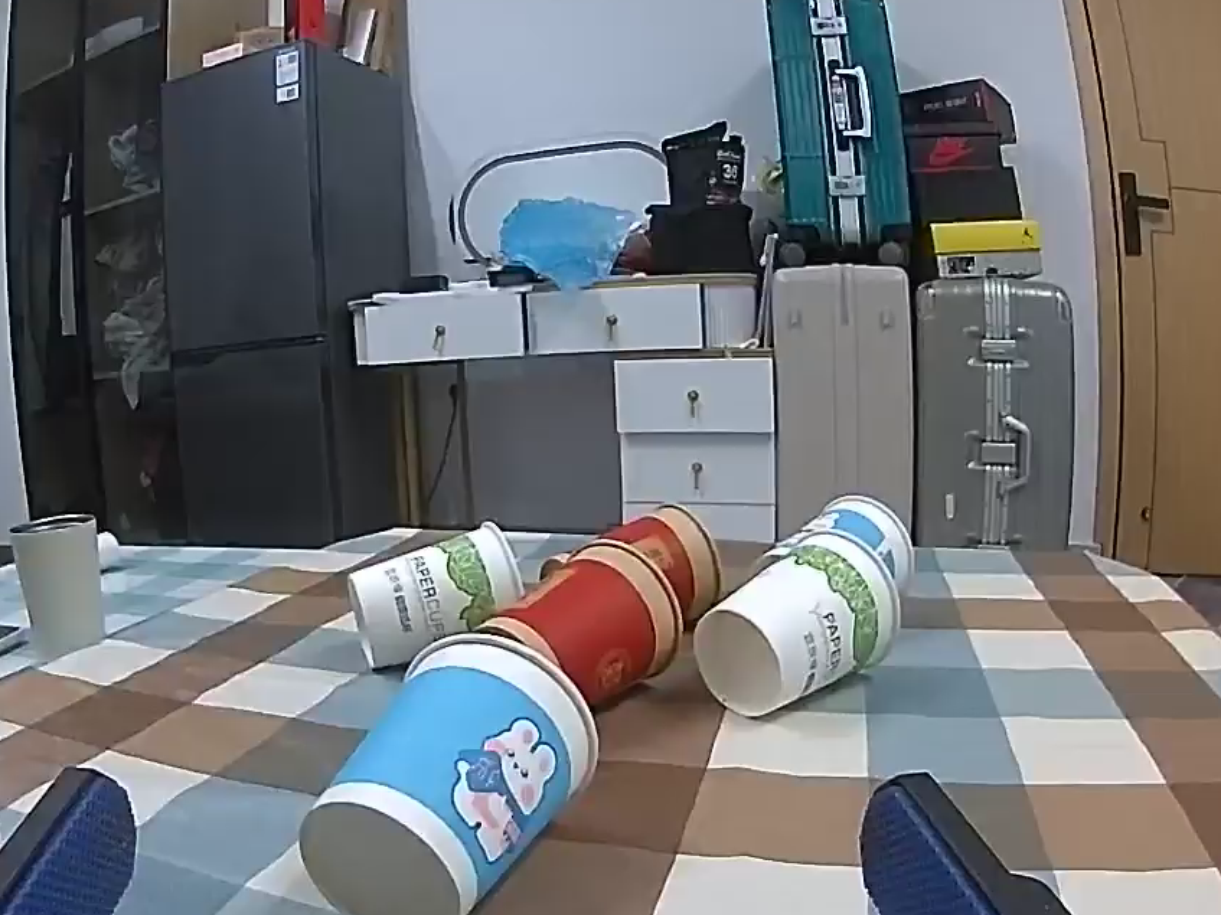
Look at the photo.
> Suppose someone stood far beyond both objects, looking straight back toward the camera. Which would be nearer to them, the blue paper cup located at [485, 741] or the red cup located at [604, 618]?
The red cup.
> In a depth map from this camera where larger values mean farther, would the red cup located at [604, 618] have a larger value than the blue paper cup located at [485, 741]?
Yes.
